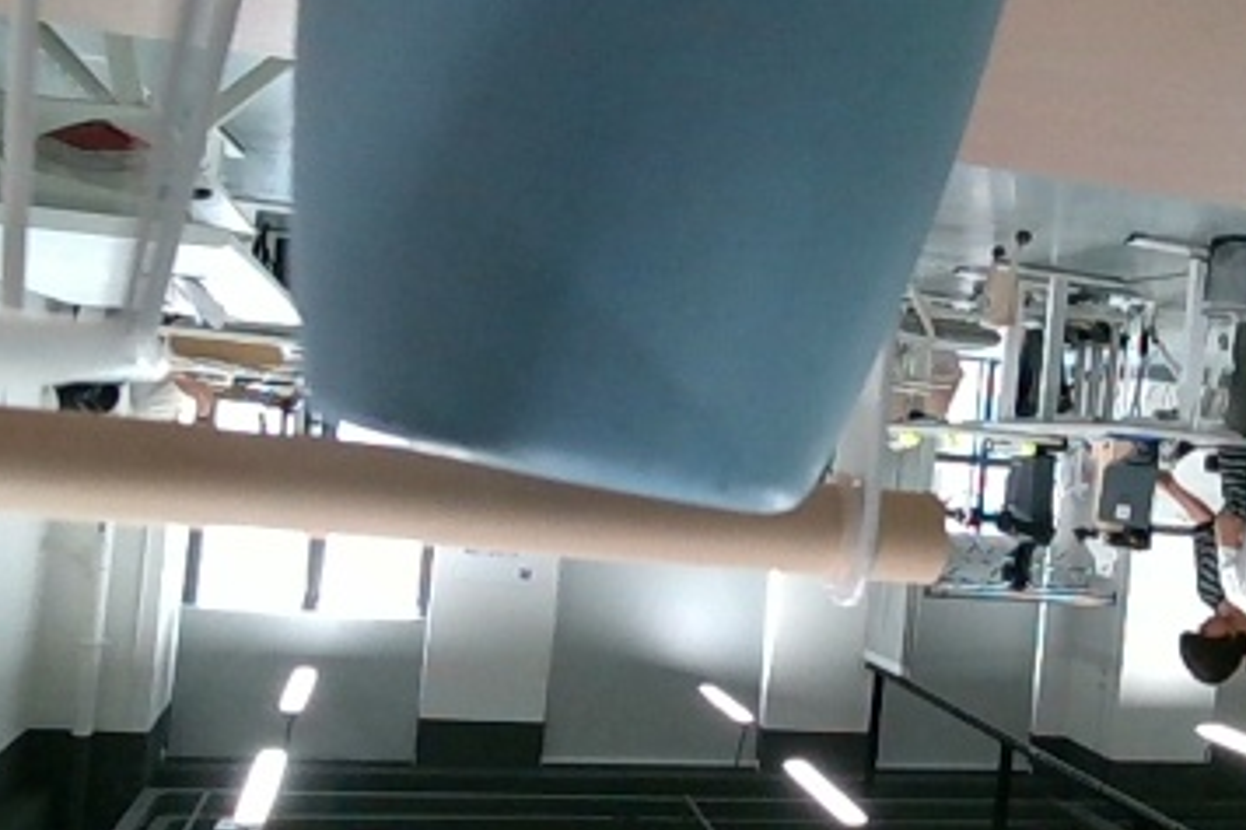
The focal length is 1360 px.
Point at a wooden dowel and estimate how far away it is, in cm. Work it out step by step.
Pixel: (204, 471)
Endpoints: (309, 536), (316, 438)
Size in pixels = sqrt((316 - 309)^2 + (536 - 438)^2) = 98 px
True size ≈ 1.3 cm
Distance from the camera = focal length * true size / size in pixels = 1360 * 1.3 / 98 = 18.0 cm
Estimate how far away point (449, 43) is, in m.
0.139
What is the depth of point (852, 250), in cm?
15.0
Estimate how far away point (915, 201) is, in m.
0.153
